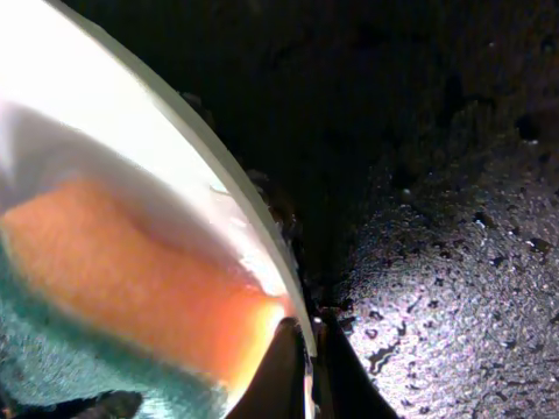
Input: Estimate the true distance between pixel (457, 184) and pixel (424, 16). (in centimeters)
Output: They're about 3.4 centimetres apart.
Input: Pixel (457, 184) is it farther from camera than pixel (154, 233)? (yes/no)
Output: no
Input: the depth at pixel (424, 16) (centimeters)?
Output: Around 6.4 centimetres.
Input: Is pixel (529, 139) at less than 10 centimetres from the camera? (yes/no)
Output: yes
